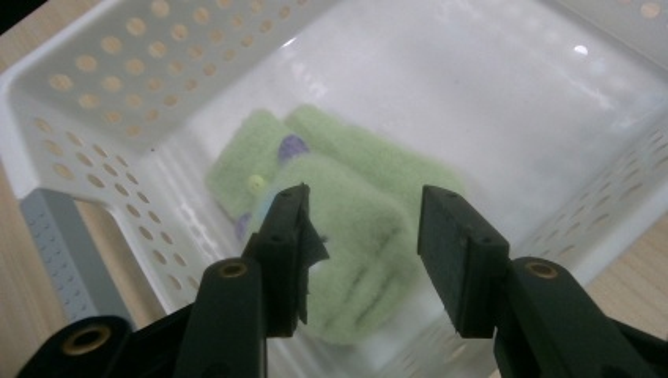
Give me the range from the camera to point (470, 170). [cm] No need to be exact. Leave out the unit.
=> 19
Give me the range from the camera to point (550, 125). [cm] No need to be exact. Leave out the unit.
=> 19
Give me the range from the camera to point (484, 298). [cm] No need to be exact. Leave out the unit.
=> 7
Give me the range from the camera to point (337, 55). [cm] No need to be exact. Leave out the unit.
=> 23
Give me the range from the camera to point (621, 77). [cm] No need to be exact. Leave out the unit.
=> 19
